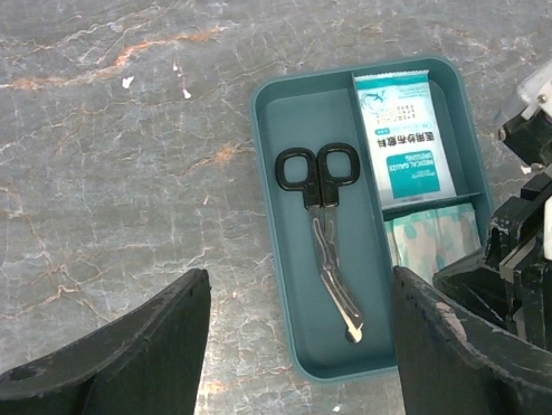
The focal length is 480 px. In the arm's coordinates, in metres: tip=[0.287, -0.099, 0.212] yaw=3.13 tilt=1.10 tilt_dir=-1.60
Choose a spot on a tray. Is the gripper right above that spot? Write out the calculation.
Tray: pixel (305, 109)
Spot straight below the gripper: (292, 306)
Offset right in the image ≈ 0.010 m
Offset up in the image ≈ 0.149 m
Image right, in the arm's axes = (cos(yaw), sin(yaw)) = (cos(3.13), sin(3.13)) = (-1.000, 0.012)
Image up, in the arm's axes = (-sin(yaw), cos(yaw)) = (-0.012, -1.000)
Move = offset right × image right + offset up × image up = 0.010 × (-1.000, 0.012) + 0.149 × (-0.012, -1.000) = (-0.012, -0.149) m
Target = tip + move = (0.287, -0.099) + (-0.012, -0.149) = (0.275, -0.248) m
Distance to move = √((-0.012)² + (-0.149)²) = 0.149 m
Lined up (within 0.02 m)? 0.149 ≥ 0.02, so no
